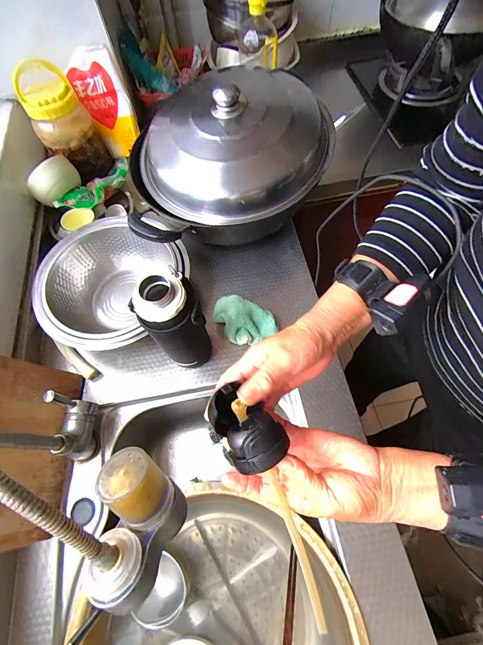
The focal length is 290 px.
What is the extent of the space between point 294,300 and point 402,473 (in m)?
0.35

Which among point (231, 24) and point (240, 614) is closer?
point (240, 614)

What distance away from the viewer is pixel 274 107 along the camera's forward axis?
52.5cm

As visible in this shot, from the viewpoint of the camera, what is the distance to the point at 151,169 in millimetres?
574

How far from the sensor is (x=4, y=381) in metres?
0.40

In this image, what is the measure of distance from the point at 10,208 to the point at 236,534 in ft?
2.43

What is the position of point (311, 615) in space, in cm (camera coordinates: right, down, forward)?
(10.8, 45.3, 44.2)

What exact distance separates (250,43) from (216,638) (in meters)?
1.12

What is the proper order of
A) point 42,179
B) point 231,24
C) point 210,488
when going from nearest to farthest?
1. point 210,488
2. point 42,179
3. point 231,24

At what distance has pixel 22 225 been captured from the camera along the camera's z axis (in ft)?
1.96

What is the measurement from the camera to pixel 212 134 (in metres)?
0.50

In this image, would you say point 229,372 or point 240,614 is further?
point 240,614

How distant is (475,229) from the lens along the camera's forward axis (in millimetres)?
267

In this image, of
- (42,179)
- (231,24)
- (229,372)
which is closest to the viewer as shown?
(229,372)

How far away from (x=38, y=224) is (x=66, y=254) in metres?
0.14

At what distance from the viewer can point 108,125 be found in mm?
656

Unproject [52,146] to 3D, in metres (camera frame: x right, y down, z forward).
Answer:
(-0.399, -0.369, 0.610)

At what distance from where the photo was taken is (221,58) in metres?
0.77

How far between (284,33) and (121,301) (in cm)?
76.8

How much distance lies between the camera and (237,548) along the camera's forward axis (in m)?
0.49

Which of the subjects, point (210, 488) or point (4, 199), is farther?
point (4, 199)

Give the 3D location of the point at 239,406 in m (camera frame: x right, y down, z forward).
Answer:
(-0.002, 0.078, 0.267)

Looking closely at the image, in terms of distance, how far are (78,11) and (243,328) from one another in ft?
2.22
